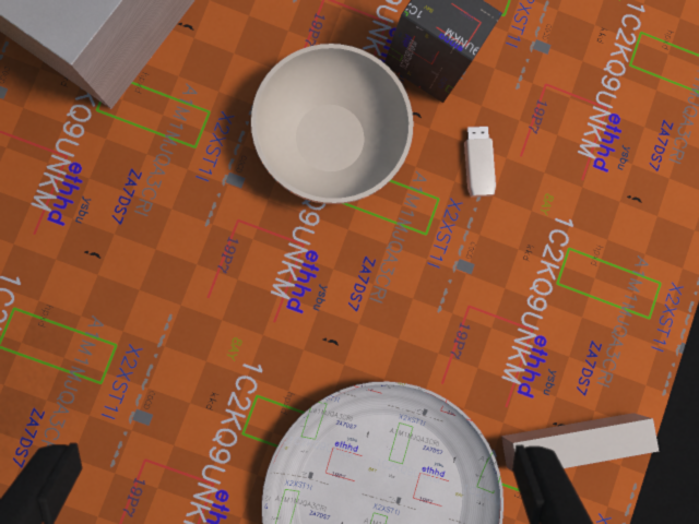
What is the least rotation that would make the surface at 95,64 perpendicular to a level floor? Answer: 0 deg.
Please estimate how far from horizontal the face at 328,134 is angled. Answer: 0 deg.
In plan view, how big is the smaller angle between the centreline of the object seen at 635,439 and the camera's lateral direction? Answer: 9 deg.
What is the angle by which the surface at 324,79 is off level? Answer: 44 deg.
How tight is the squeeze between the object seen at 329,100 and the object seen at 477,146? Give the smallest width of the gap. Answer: 4.7 cm.
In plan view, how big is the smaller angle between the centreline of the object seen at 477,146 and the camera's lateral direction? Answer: 86 deg.
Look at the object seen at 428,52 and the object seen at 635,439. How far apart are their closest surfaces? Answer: 23.1 cm.
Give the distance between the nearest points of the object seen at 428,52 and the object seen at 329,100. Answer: 1.4 cm.
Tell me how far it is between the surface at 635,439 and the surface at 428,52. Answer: 28.0 cm.
